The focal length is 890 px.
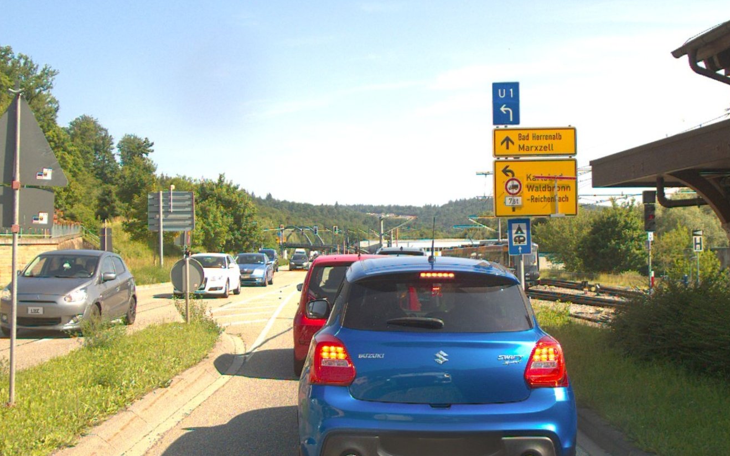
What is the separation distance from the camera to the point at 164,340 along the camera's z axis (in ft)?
39.4

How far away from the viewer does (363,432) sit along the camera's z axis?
523 cm

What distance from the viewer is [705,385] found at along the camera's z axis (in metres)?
8.94

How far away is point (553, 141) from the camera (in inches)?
760

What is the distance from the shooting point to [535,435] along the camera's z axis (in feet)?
16.9

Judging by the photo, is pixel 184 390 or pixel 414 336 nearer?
pixel 414 336

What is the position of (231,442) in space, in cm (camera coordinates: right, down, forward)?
(-109, 167, 722)

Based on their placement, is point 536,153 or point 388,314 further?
point 536,153

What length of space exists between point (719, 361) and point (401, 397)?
575 cm

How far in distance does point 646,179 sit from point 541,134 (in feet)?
17.0

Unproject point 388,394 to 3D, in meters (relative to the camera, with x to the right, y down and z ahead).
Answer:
(0.14, 0.93, 5.22)

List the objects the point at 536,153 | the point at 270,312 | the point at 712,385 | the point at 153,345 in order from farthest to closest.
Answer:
the point at 270,312, the point at 536,153, the point at 153,345, the point at 712,385

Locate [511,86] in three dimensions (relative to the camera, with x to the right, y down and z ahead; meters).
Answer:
(3.19, -2.92, 19.50)

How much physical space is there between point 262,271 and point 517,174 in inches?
876

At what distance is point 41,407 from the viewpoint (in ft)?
24.0

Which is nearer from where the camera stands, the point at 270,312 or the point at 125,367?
the point at 125,367

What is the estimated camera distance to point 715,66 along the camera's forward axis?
13.2 meters

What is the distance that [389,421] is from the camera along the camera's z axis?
16.9 ft

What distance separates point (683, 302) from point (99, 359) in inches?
280

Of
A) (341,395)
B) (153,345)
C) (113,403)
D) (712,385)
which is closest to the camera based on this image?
(341,395)

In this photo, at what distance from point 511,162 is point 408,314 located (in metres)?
13.2

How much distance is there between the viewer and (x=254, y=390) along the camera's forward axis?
995 centimetres

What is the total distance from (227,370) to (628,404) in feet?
18.1
